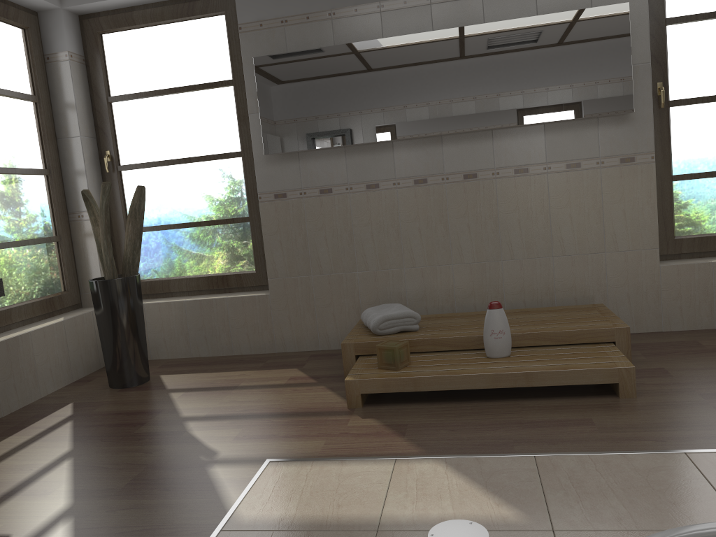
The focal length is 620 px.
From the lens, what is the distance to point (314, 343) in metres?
4.10

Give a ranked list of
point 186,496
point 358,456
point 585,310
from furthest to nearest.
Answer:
point 585,310, point 358,456, point 186,496

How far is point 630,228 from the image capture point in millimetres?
3674

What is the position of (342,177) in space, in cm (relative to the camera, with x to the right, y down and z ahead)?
(-10, -58, 393)

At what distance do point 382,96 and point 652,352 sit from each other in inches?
82.8

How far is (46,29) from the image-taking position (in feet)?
13.6

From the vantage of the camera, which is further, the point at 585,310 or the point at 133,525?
the point at 585,310

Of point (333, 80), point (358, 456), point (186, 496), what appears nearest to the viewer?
point (186, 496)

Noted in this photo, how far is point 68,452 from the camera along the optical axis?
2.71 metres

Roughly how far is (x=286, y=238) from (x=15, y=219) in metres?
1.65

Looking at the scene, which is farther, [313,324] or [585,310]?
[313,324]

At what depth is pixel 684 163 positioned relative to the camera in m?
3.75

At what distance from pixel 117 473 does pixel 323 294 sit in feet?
6.16

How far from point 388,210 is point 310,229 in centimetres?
52

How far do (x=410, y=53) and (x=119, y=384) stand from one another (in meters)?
2.60

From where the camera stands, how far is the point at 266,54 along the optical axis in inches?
154

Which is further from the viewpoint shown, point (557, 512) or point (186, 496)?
point (186, 496)

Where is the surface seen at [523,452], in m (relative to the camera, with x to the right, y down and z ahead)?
(0.60, 0.67, 2.25)

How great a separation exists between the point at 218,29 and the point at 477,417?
9.98 feet

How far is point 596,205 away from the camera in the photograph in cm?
369

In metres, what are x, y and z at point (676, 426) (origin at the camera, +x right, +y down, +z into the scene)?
(1.20, 0.60, 2.34)

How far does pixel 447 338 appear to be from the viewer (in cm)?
319

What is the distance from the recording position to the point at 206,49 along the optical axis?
13.7ft
